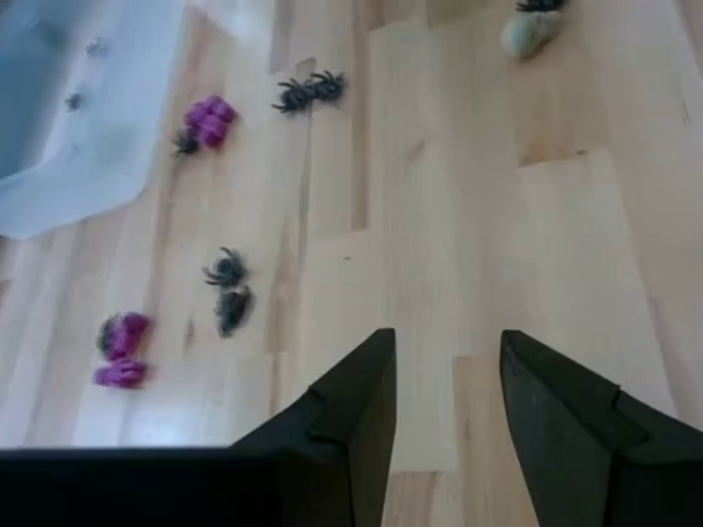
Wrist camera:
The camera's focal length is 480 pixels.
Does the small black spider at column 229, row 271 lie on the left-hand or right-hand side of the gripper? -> left
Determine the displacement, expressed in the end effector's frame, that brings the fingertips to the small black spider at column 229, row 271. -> Left: 4.8 inches, down: 1.9 inches, forward: 7.1 inches
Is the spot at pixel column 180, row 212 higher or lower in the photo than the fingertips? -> Higher
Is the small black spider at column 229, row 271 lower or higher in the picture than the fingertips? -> Higher
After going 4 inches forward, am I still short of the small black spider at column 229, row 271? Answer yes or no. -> Yes
